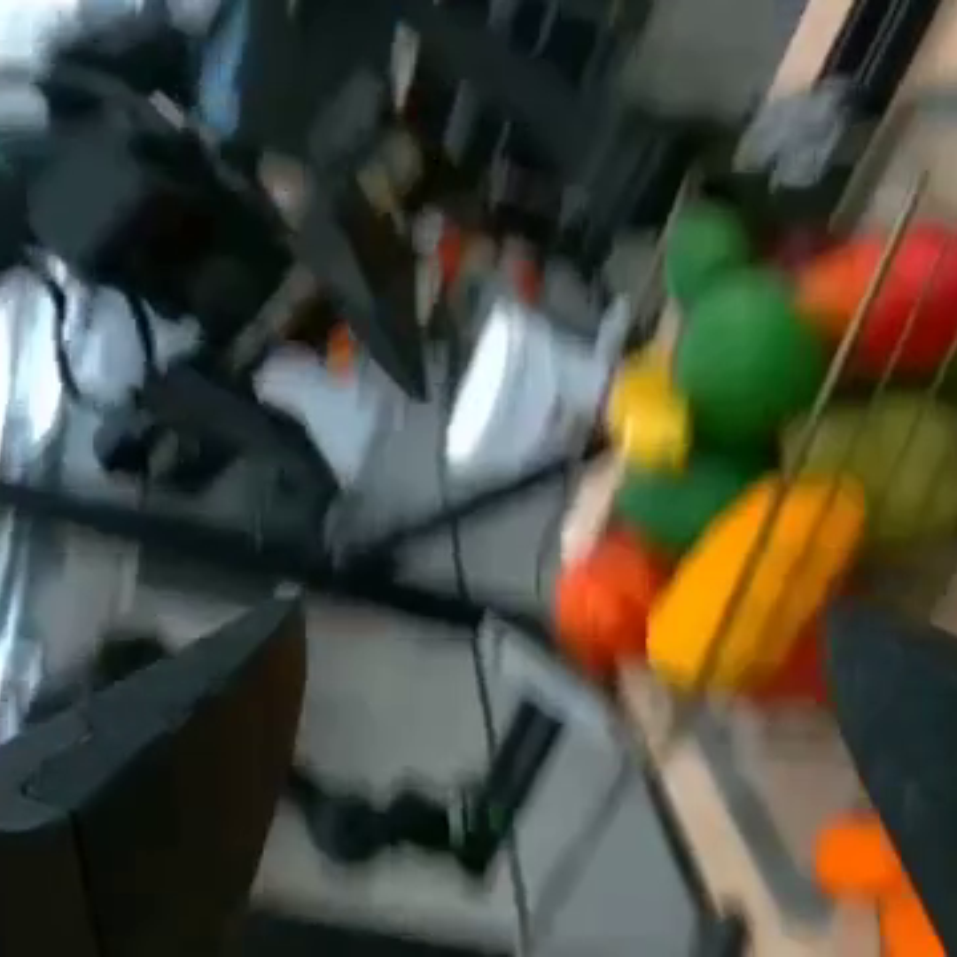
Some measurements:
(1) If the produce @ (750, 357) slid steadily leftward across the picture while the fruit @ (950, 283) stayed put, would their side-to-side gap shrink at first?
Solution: No
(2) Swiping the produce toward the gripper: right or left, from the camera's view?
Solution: Left
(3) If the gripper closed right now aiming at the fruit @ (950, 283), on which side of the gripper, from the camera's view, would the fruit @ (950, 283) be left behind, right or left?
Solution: Right
